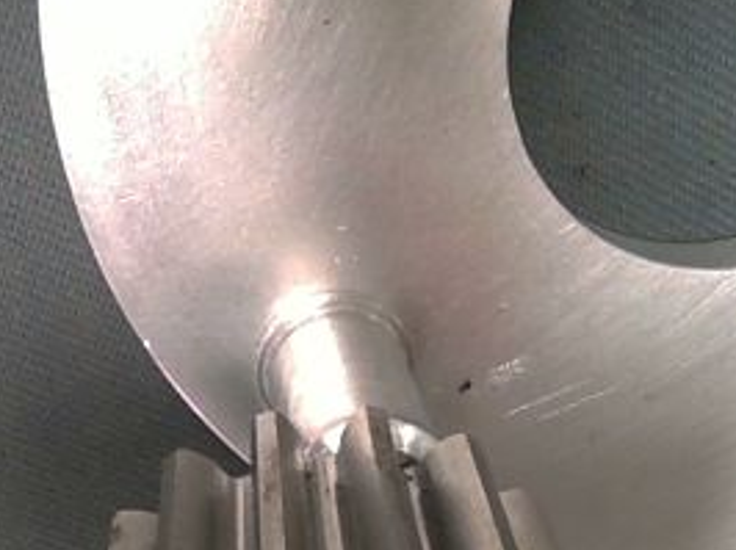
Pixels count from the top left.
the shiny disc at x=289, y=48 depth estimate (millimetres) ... 100
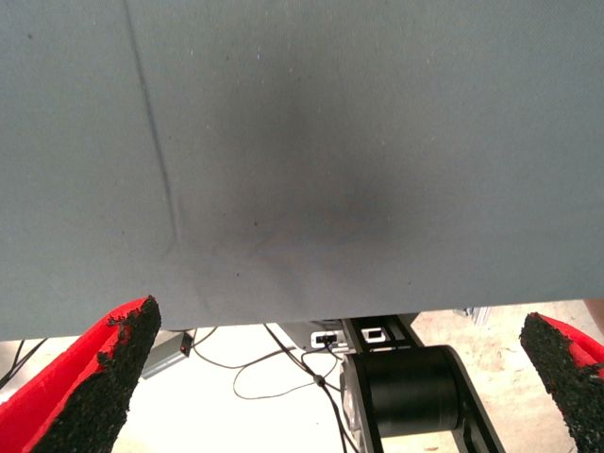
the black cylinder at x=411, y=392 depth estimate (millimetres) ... 505
